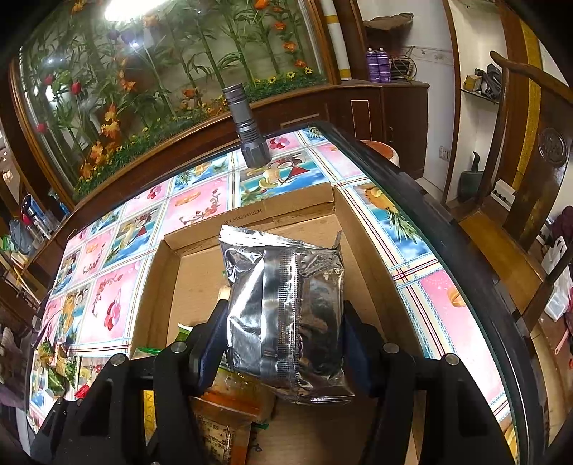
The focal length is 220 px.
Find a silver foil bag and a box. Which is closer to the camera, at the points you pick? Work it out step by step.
Silver foil bag: at (285, 300), depth: about 9.3 cm
Box: at (186, 277), depth: about 23.3 cm
Depths: 9.3 < 23.3
Answer: silver foil bag
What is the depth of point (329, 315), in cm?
9.4
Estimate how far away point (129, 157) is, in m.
0.951
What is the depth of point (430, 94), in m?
0.898
